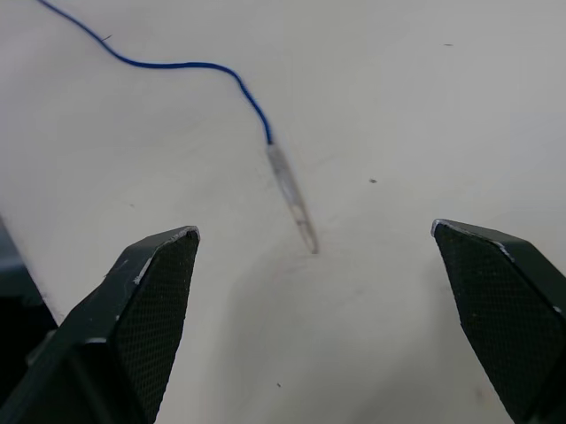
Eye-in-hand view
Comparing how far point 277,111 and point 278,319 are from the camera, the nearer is point 278,319.
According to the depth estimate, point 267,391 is 0.10 meters from the camera.
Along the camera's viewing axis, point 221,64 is 0.19 meters out.
